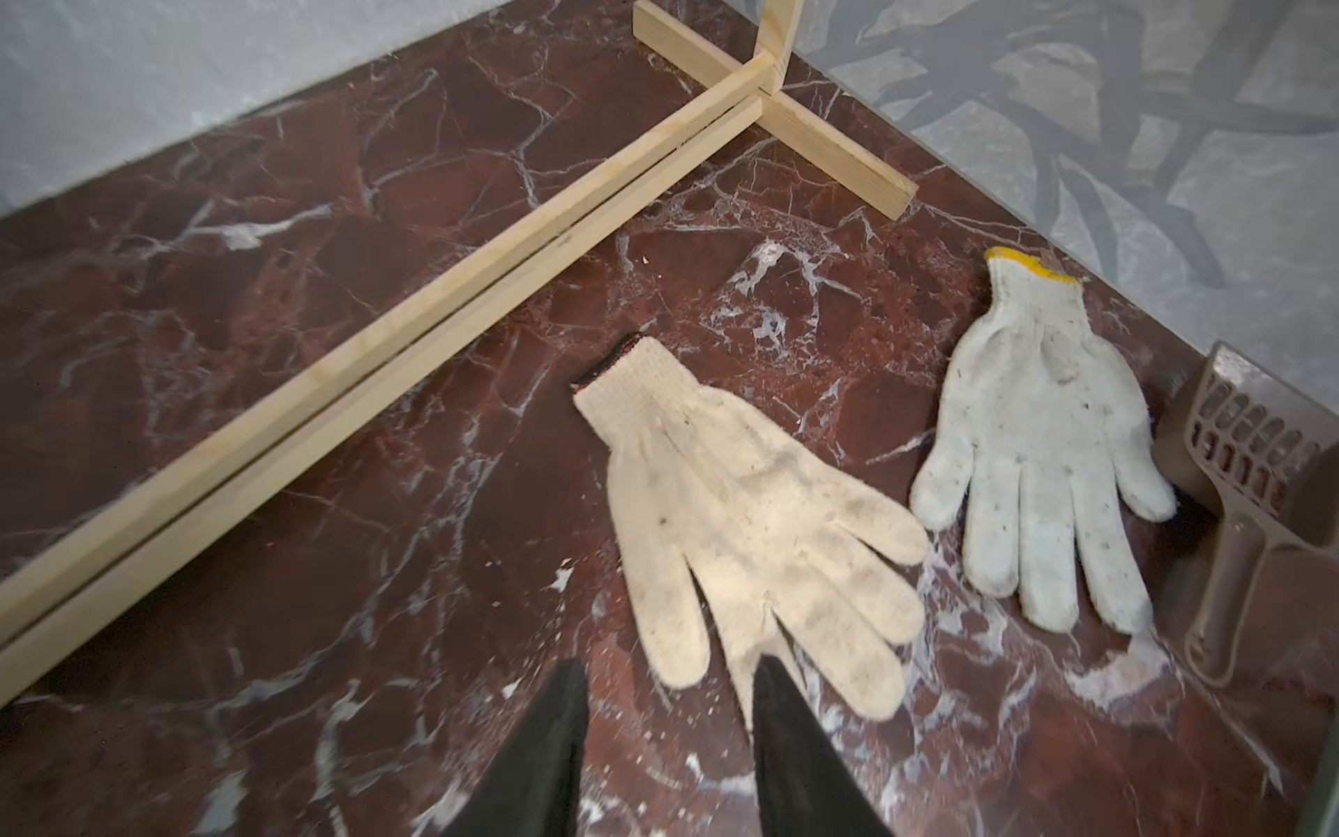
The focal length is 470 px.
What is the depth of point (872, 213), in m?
0.350
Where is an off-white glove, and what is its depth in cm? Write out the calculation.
Position in the image: (1043, 411)
Endpoints: (938, 412), (1166, 481)
Apparent size = sqrt((1166 - 938)^2 + (481 - 412)^2) = 238 px
Actual size ≈ 13.8 cm
Depth = focal length * actual size / apparent size = 470 * 13.8 / 238 = 27.3 cm
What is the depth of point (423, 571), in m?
0.233
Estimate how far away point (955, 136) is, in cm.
42.9
